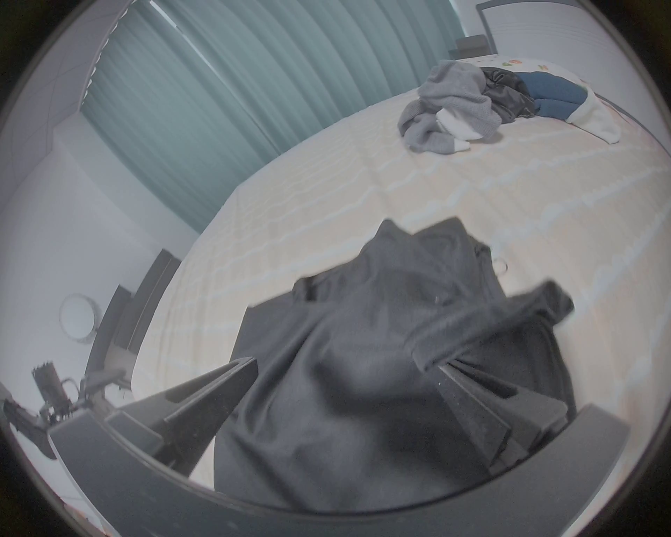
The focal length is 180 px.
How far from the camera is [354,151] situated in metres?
0.391

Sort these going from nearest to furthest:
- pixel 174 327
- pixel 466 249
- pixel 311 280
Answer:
1. pixel 466 249
2. pixel 311 280
3. pixel 174 327

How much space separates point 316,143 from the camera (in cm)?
69.8

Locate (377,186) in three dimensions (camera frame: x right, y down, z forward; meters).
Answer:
(0.062, -0.122, 0.251)

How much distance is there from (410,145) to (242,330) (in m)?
0.381

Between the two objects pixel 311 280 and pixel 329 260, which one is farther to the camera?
pixel 329 260

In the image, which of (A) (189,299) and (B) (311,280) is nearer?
(B) (311,280)

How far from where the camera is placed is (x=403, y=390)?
95mm

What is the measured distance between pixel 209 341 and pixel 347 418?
0.271 metres

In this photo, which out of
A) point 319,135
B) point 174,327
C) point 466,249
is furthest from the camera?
point 319,135

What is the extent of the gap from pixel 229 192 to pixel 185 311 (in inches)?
67.10

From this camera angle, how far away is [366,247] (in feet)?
0.588

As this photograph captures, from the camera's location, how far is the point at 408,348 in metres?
0.105

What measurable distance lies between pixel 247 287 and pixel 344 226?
18.4 centimetres

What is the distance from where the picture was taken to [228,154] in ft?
4.309

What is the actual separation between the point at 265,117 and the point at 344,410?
1.694m

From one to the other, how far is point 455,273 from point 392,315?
54 mm

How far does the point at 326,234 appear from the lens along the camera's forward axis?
0.249 metres

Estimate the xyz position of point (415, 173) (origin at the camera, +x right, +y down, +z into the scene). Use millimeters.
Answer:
(112, -136, 227)

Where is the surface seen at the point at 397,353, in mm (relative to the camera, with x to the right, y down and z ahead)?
(39, 54, 106)

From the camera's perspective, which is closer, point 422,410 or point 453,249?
point 422,410

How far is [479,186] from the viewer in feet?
0.527

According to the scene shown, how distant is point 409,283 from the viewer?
12.6 centimetres
